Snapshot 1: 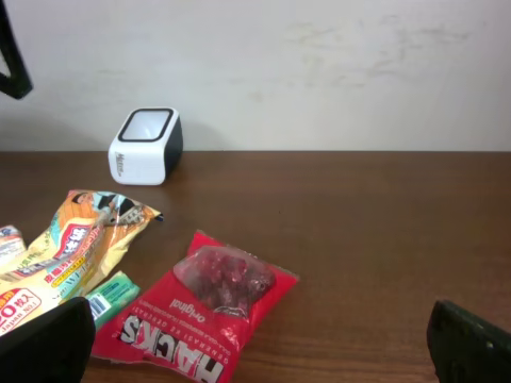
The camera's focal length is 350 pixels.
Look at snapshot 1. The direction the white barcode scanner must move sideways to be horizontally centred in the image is right.
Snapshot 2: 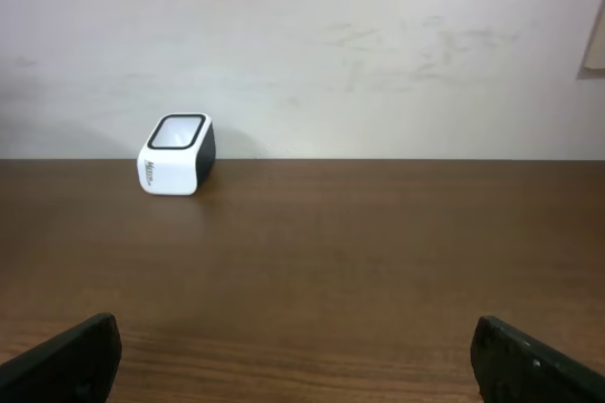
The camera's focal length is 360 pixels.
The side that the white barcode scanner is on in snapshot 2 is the left.
